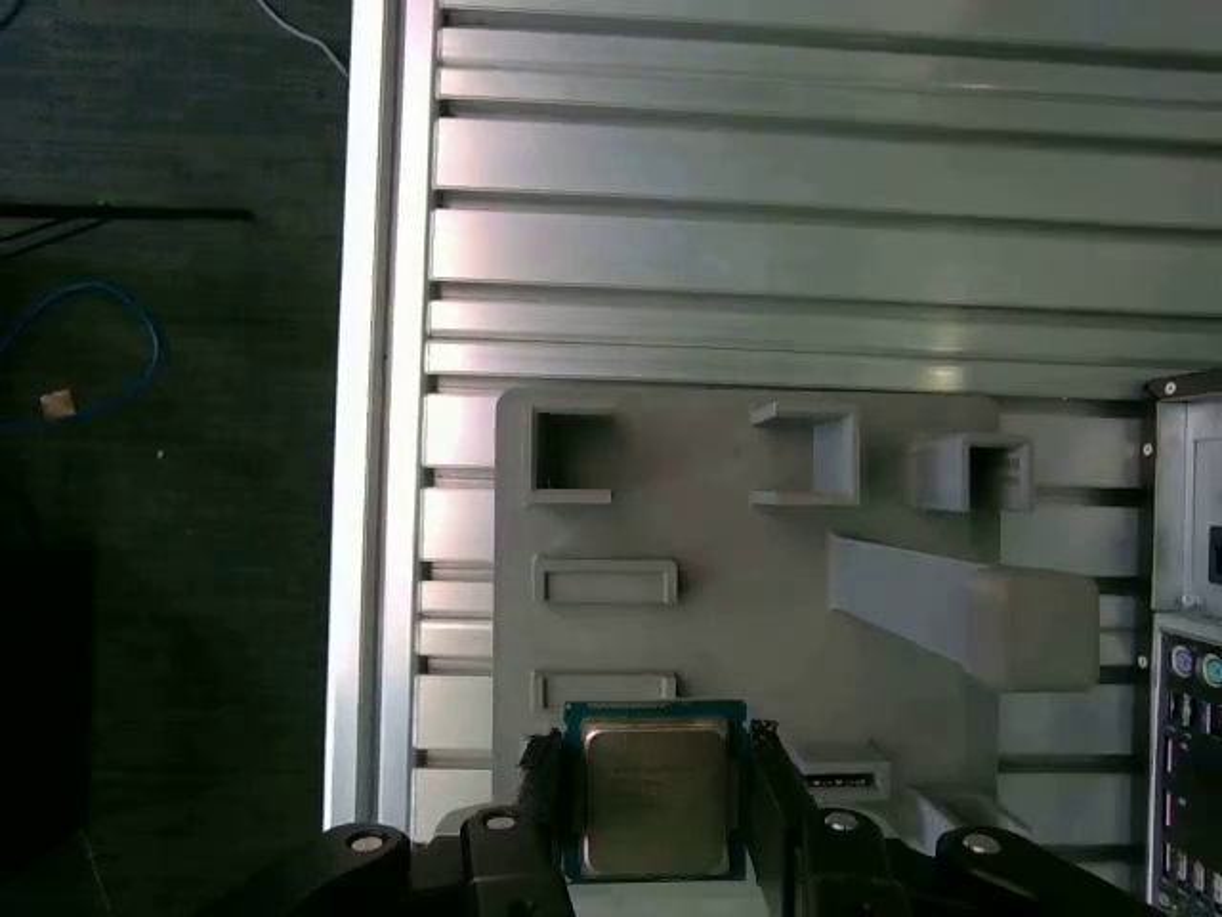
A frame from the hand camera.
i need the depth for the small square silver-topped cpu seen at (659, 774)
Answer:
The depth is 14.8 cm.
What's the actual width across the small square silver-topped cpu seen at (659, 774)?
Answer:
The small square silver-topped cpu seen at (659, 774): about 2.9 cm.
